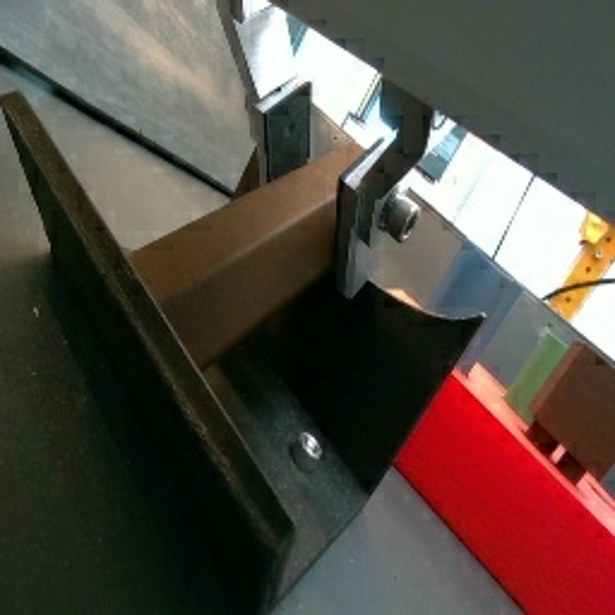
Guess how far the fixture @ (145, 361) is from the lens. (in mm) About 73 millimeters.
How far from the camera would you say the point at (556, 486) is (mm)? About 179 millimeters.
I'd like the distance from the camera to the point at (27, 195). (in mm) About 151 millimeters.
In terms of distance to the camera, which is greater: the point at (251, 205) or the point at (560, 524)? The point at (560, 524).
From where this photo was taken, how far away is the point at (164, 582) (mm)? About 80 millimeters.
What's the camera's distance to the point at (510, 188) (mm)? About 1280 millimeters.
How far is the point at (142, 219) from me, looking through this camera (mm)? About 213 millimeters.
